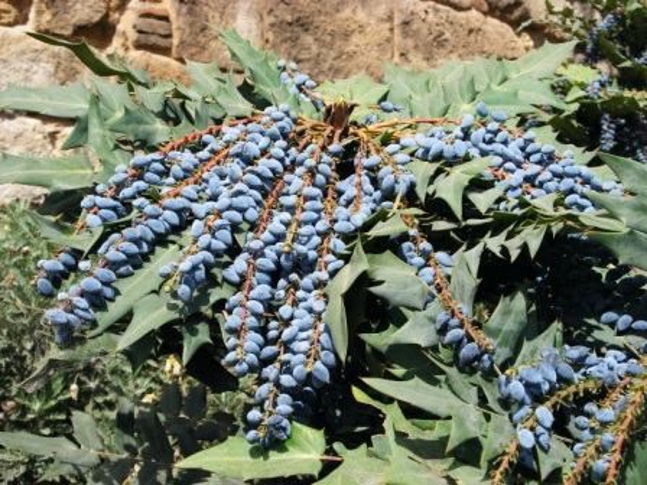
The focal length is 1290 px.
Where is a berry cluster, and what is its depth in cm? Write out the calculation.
Position in the image: (302, 238)
Endpoints: (42, 264), (618, 191)
Apparent span = √((618 − 42)² + (264 − 191)²) = 581 px
Physical span ≈ 39.7 cm
Distance from the camera = focal length × physical span / apparent span = 1290 × 39.7 / 581 = 88.1 cm
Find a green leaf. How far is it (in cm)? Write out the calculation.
Position in the image: (263, 459)
Endpoints: (175, 465), (324, 451)
Apparent span = √((324 − 175)² + (465 − 451)²) = 150 px
Physical span ≈ 10.1 cm
Distance from the camera = focal length × physical span / apparent span = 1290 × 10.1 / 150 = 86.9 cm
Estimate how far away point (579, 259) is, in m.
0.91
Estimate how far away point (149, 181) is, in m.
0.90
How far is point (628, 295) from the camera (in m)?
0.89
